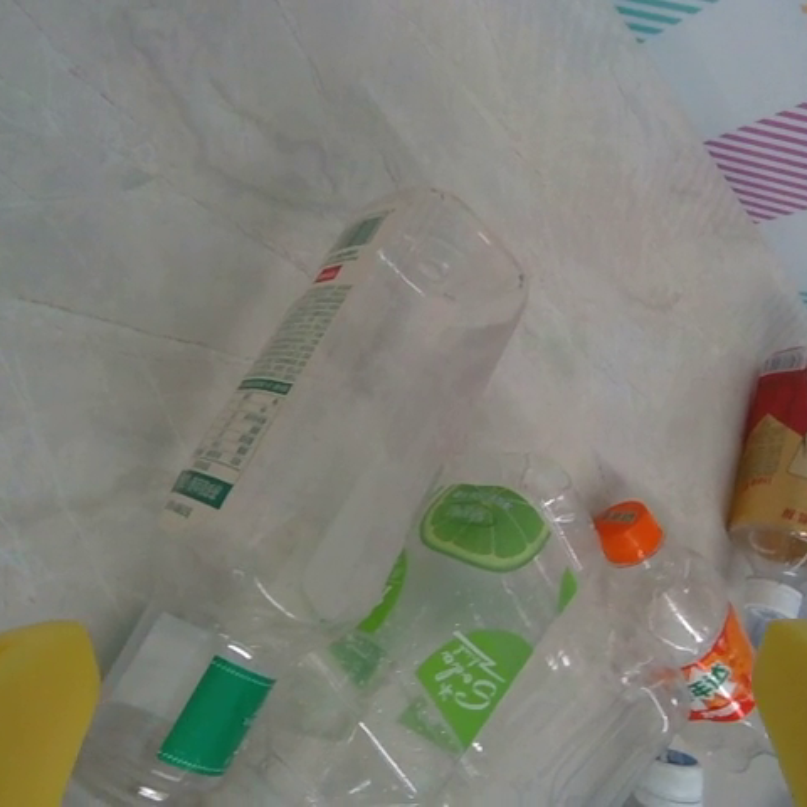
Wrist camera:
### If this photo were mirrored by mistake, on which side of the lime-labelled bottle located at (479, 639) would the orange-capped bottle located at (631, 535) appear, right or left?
left

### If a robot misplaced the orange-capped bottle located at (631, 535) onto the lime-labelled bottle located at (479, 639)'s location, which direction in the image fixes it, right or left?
right

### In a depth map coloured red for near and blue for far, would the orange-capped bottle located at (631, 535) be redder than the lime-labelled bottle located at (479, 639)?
no

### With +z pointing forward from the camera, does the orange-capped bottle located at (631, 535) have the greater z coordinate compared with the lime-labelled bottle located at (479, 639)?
yes

